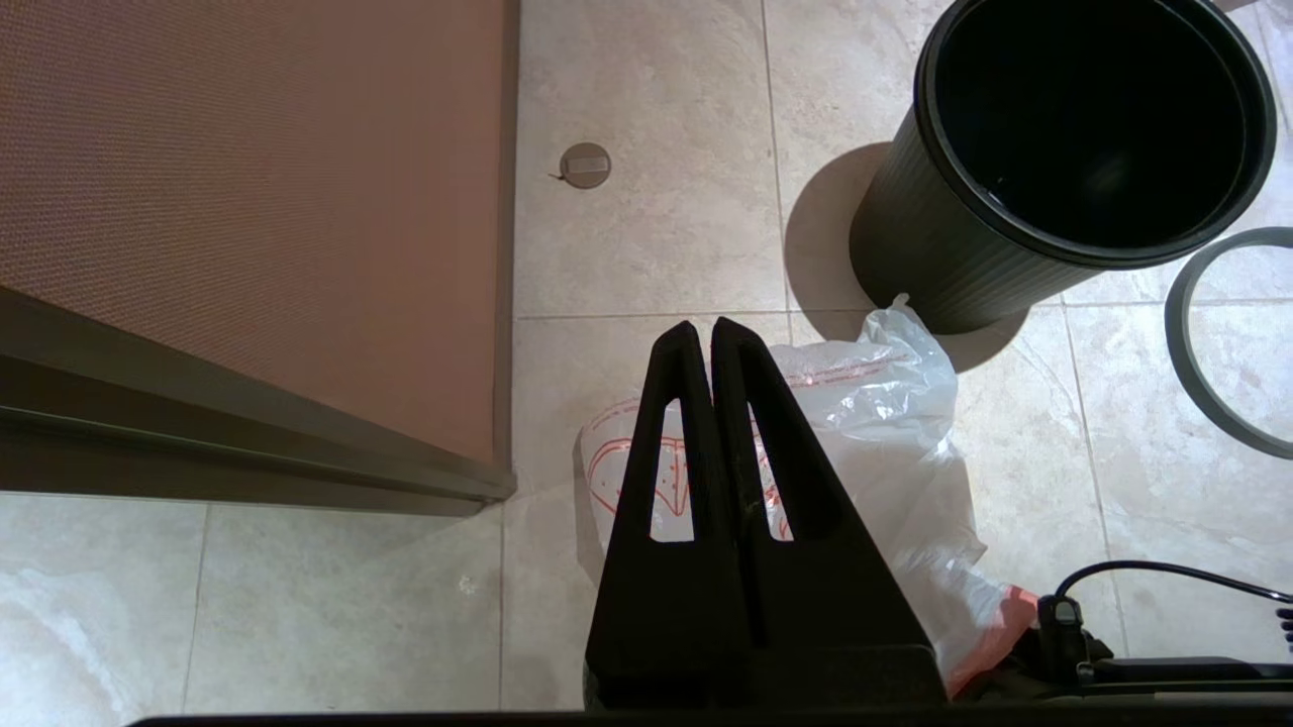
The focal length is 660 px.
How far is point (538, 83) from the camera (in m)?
0.776
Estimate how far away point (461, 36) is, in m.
0.549
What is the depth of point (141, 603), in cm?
61.7
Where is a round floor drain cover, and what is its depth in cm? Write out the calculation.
Position in the image: (586, 160)
Opposite edges: (561, 165), (610, 165)
Apparent span = 610 - 561 = 49 px
Physical span: about 5.6 cm
Depth = focal length * physical span / apparent span = 660 * 5.6 / 49 = 75.4 cm
